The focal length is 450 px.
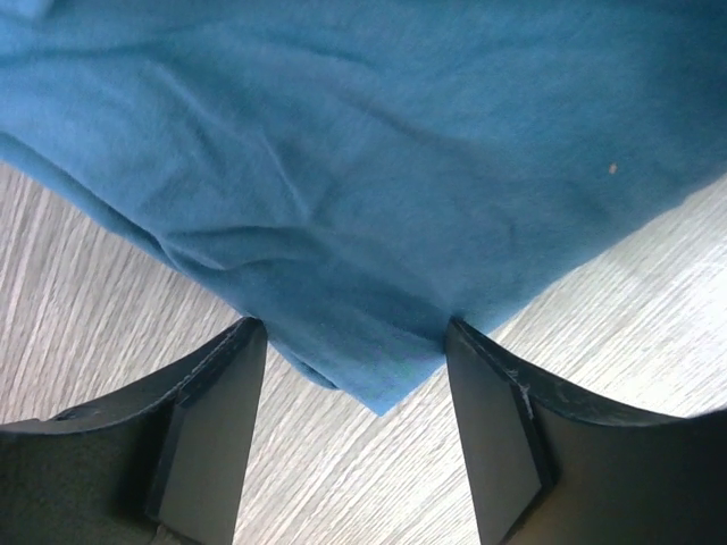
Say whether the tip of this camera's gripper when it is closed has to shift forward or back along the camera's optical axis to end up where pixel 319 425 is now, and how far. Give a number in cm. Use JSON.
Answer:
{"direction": "forward", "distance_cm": 3.7}

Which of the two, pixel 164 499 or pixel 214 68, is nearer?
pixel 164 499

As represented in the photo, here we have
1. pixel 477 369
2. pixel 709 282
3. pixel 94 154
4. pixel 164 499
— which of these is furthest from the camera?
pixel 709 282

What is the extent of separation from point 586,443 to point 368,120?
103 mm

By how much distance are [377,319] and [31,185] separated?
123mm

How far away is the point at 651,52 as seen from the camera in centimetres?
12.1

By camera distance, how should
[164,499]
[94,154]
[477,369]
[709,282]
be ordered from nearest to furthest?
[164,499] < [477,369] < [94,154] < [709,282]

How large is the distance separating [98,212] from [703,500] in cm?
16.0

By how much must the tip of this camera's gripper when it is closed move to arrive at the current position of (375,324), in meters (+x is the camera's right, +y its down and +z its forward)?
(0.007, -0.001, 0.005)

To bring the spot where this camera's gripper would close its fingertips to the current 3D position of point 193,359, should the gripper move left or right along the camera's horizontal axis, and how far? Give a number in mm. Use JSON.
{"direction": "left", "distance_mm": 37}

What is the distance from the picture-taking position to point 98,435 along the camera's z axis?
55 millimetres

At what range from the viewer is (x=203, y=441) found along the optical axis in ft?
0.299

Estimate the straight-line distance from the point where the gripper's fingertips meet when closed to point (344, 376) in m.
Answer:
0.023

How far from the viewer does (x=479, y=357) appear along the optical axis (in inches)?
4.25

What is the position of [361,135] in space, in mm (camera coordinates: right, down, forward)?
(-1, -41, 132)

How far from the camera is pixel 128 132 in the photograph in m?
0.128

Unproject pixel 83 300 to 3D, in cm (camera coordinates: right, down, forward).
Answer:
(-10.4, 0.9, 16.4)

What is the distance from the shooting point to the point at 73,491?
5.4 cm

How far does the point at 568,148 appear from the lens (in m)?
0.131

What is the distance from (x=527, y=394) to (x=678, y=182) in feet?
0.314

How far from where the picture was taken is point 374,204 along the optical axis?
0.139 meters

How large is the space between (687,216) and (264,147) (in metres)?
0.135

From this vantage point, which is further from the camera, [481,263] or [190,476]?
[481,263]

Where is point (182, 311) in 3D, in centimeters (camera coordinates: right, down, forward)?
(-6.7, 1.4, 16.4)

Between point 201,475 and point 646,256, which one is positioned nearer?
point 201,475

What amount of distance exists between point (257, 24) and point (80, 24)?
4.7cm

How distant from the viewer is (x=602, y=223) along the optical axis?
0.138 m
